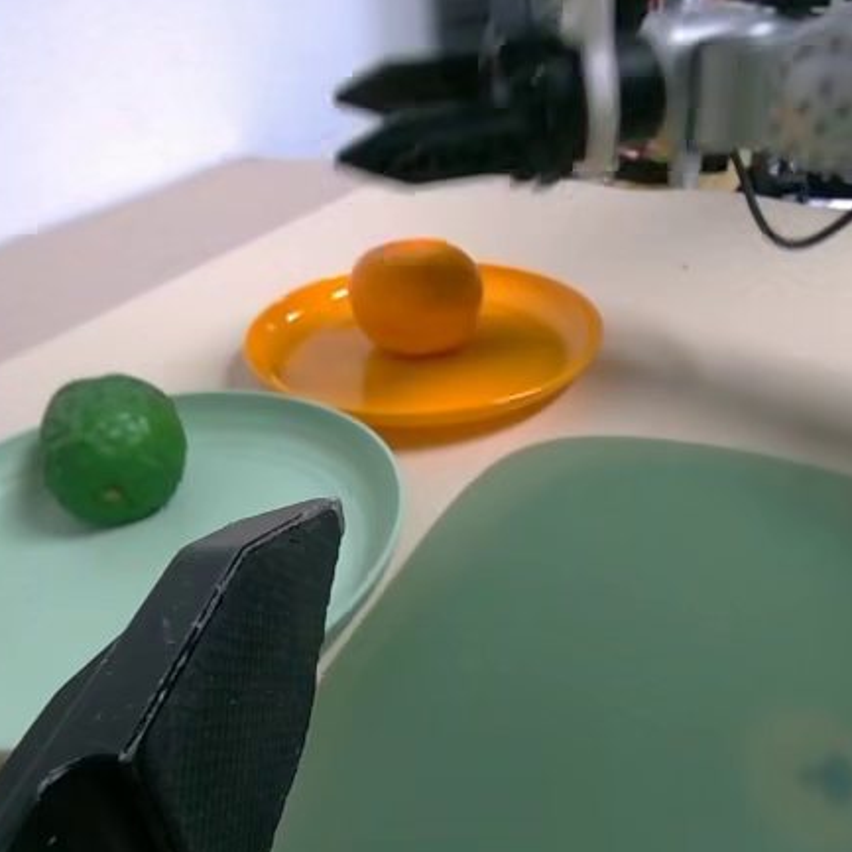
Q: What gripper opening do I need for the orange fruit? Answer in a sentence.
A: The orange fruit is approximately 0.072 m in width.
